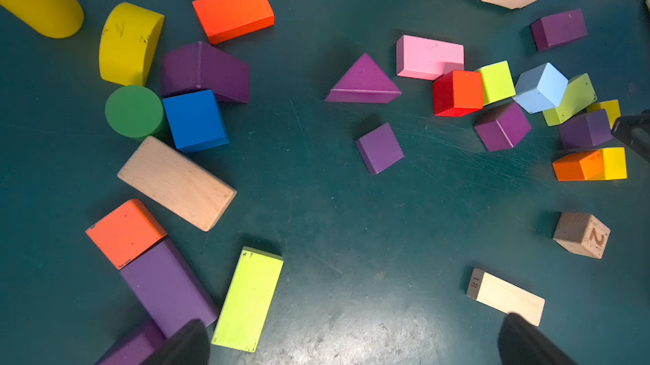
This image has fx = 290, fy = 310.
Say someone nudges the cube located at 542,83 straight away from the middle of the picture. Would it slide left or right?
right
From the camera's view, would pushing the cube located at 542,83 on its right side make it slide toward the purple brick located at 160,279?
yes
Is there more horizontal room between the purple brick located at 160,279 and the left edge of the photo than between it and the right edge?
no
